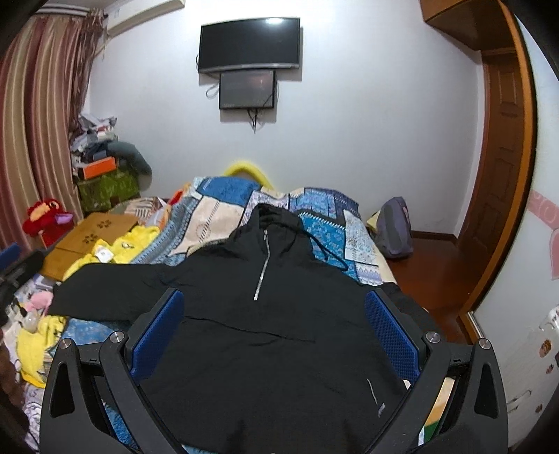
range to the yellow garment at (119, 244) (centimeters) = 58.7
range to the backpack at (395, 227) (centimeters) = 136.1
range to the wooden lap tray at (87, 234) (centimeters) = 67.6
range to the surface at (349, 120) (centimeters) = 128.4
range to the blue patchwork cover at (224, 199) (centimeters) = 77.6
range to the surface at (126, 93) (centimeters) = 122.6
